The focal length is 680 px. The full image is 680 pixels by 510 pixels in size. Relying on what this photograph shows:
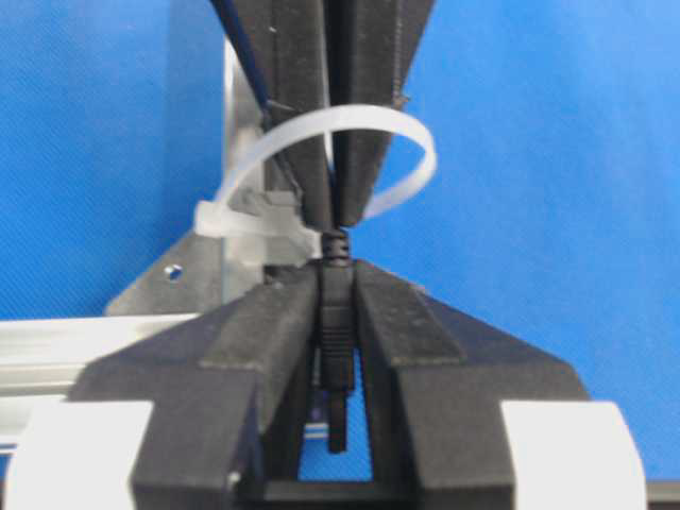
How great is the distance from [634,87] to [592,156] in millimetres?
33

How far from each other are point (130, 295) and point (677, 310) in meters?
0.155

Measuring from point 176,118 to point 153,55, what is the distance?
0.026 m

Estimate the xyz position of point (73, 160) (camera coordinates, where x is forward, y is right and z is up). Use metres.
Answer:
(0.207, -0.078, 0.027)

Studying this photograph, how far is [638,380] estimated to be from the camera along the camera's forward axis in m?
0.190

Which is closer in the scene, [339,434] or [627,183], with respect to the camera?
[339,434]

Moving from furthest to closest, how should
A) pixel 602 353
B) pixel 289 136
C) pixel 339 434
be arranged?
pixel 602 353
pixel 339 434
pixel 289 136

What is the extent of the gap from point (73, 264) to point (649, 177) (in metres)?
0.179

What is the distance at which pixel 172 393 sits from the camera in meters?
0.071

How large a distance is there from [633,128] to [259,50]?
0.481ft

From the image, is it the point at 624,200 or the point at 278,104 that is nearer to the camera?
the point at 278,104

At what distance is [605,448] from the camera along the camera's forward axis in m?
0.064

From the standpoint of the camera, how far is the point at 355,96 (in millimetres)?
136

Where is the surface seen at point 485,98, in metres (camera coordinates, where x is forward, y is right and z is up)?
(0.223, 0.052, 0.050)

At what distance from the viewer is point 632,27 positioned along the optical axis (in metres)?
0.238

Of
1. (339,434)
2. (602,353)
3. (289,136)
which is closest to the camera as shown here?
(289,136)

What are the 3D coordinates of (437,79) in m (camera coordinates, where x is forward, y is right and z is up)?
(0.224, 0.036, 0.057)

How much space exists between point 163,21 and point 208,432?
0.632 feet

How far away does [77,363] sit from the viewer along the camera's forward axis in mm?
158

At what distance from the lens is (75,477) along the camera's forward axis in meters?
0.062

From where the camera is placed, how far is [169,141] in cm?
21.1

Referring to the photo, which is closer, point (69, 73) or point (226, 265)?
point (226, 265)

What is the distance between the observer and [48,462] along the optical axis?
0.209 feet
